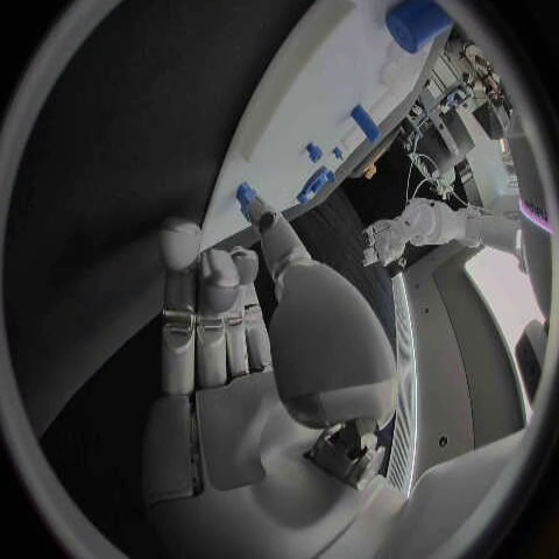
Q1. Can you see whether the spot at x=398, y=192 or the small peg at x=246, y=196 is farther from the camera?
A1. spot at x=398, y=192

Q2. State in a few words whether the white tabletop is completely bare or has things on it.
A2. Has things on it

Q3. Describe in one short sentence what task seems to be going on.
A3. A robot seems to be handling small parts on a table.

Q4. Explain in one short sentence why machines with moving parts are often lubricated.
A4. Lubrication reduces friction and wear between the moving parts.

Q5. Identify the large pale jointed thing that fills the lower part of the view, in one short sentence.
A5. It is a robotic hand with jointed fingers.

